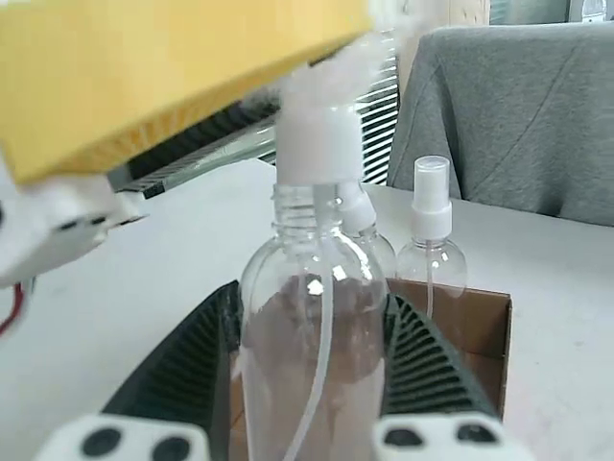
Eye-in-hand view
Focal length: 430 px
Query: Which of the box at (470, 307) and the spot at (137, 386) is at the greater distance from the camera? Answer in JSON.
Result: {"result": "box at (470, 307)"}
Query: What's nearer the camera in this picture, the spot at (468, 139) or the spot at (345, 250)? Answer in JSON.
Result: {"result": "spot at (345, 250)"}
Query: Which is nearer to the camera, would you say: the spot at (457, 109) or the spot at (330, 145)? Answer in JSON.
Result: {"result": "spot at (330, 145)"}
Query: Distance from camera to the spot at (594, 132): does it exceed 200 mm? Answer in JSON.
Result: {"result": true}
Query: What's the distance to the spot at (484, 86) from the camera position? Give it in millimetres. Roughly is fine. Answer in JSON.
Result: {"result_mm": 432}
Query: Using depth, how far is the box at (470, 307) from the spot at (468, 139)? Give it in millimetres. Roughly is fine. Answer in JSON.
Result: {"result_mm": 245}
